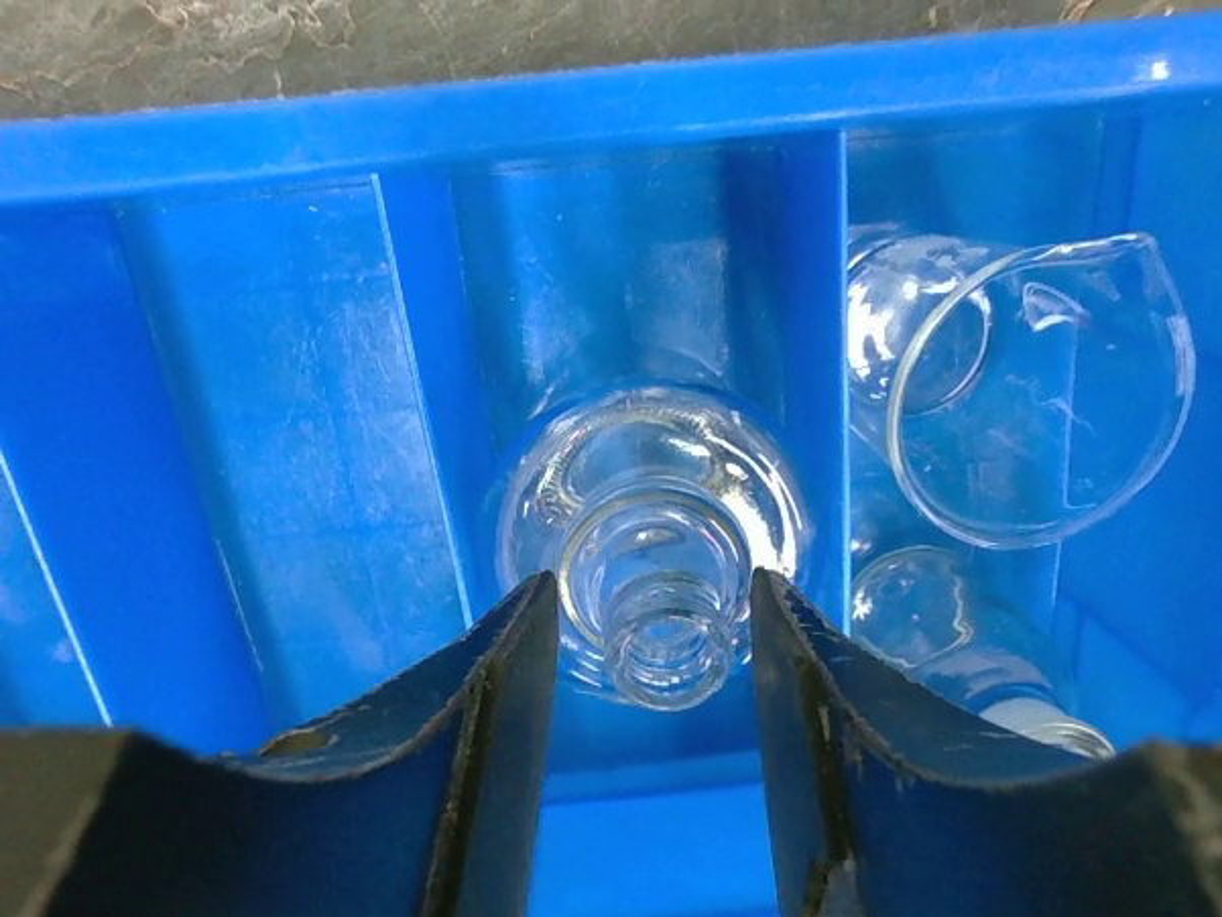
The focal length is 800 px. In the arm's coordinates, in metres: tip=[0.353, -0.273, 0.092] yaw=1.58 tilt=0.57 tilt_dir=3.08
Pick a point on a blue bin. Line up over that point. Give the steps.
Blue bin: pixel (291, 320)
Spot straight below the gripper: (653, 590)
Offset right in the picture ≈ -0.090 m
Offset up in the picture ≈ 0.043 m
Picture right, in the arm's axes = (cos(yaw), sin(yaw)) = (cos(1.58), sin(1.58)) = (-0.009, 1.000)
Picture up, in the arm's axes = (-sin(yaw), cos(yaw)) = (-1.000, -0.009)
Move = offset right * picture right + offset up * picture up = -0.090 * (-0.009, 1.000) + 0.043 * (-1.000, -0.009) = (-0.042, -0.090) m
Target = tip + move = (0.353, -0.273) + (-0.042, -0.090) = (0.311, -0.363) m
Distance to move = sqrt((-0.042)^2 + (-0.090)^2) = 0.099 m
Lined up before the move (within 0.02 m)? 0.099 >= 0.02, so no
